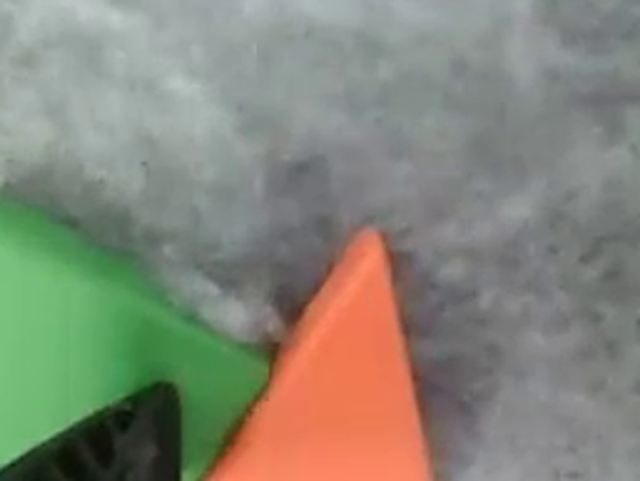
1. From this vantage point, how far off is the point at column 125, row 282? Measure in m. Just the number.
0.114
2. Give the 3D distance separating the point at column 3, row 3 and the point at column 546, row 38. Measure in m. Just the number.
0.054
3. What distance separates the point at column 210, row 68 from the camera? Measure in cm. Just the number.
11.2
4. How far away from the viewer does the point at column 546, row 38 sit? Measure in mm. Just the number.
114
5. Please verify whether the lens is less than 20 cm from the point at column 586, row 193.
Yes.
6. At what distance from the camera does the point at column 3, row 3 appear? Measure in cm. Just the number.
10.9
